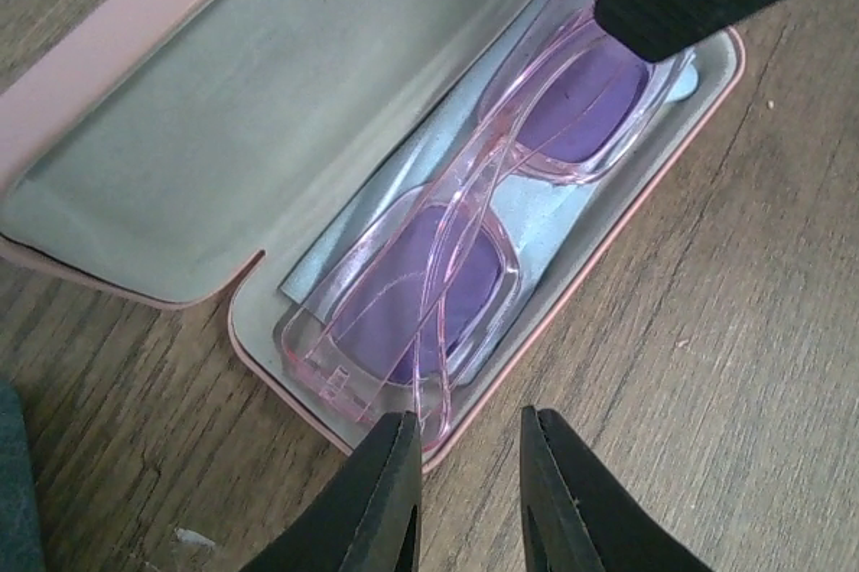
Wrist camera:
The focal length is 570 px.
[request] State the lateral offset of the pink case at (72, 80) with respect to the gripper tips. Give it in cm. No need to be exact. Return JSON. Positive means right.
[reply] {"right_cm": -6}
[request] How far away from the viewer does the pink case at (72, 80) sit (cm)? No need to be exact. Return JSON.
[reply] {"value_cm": 9}
